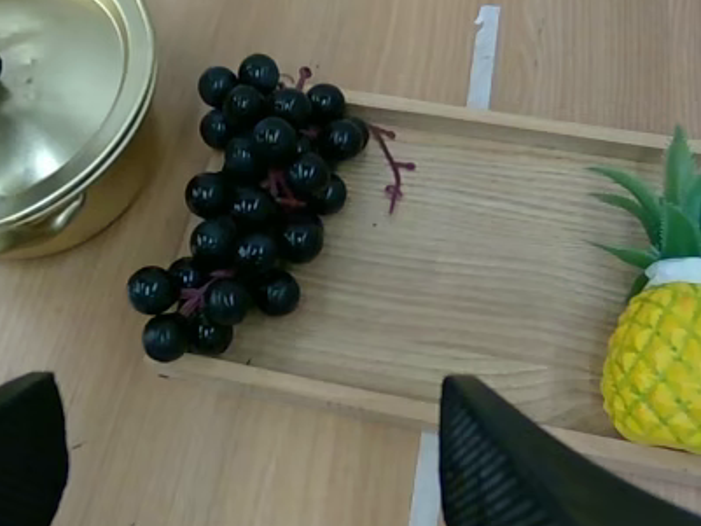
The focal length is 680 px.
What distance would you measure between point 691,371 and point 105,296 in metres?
0.265

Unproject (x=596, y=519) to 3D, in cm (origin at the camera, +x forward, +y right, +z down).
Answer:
(6.9, 2.4, 2.5)

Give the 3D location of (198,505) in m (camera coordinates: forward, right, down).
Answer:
(0.304, -0.067, 0.107)

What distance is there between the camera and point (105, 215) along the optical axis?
336mm

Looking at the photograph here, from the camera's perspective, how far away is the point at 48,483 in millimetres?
112

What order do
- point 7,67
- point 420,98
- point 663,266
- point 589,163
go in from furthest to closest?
point 420,98 → point 589,163 → point 7,67 → point 663,266

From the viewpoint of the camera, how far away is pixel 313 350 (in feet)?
1.045

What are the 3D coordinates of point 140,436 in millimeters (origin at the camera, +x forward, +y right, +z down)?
(316, -97, 80)

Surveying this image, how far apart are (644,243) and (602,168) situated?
46mm

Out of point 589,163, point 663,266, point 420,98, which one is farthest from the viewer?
point 420,98

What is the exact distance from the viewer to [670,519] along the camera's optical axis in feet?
0.231

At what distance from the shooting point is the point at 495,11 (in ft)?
1.312

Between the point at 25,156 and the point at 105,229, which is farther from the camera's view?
the point at 105,229

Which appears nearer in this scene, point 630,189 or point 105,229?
point 630,189

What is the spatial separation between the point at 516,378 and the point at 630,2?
242 mm

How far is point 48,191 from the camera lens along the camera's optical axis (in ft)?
0.929

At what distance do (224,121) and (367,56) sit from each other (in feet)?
0.366

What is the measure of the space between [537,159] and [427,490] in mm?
172

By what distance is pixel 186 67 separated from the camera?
39.4 cm

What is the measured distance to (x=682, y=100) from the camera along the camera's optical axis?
37.1 centimetres

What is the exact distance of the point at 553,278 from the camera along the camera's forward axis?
12.89 inches

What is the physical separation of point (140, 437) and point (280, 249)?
11.0 centimetres
